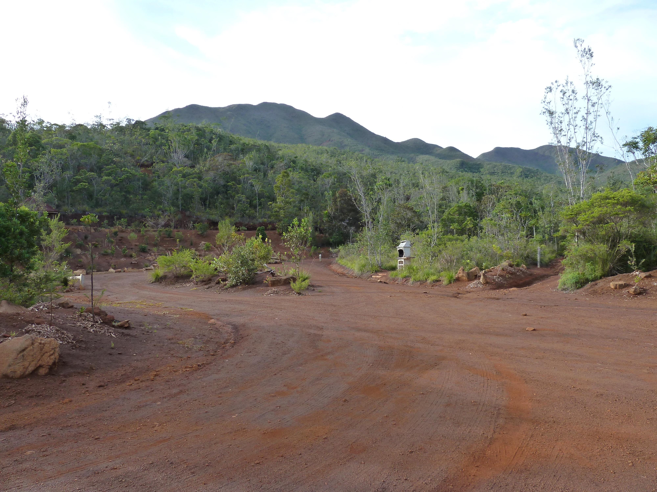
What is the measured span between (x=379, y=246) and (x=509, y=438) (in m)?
20.1

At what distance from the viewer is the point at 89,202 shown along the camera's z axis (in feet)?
132

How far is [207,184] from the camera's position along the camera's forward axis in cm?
4731

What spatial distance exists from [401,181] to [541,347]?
46144 mm

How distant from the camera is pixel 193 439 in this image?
347 centimetres

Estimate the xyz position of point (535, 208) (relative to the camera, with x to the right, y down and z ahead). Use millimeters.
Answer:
(17582, -3196, 34062)

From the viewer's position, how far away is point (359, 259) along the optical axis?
2444 centimetres

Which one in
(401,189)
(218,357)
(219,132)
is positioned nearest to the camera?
(218,357)

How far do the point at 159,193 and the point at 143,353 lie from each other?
42.2m

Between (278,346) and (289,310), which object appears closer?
(278,346)

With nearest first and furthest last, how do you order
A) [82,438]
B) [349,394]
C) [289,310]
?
[82,438] < [349,394] < [289,310]

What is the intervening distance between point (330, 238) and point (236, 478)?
43191 mm

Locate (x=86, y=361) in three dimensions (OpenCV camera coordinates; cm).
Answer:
(-326, 156, 541)

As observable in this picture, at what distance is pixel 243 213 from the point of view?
157 ft

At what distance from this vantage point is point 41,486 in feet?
8.84

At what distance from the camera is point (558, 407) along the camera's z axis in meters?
4.21

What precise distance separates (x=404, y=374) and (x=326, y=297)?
849 cm

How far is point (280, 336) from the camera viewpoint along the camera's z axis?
7.84 m

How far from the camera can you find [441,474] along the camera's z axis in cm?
292

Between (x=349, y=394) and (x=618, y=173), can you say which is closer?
(x=349, y=394)

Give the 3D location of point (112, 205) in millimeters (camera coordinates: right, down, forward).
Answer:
(-22051, -4132, 41000)

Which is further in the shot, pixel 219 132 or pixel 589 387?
pixel 219 132

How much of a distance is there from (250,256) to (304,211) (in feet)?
102
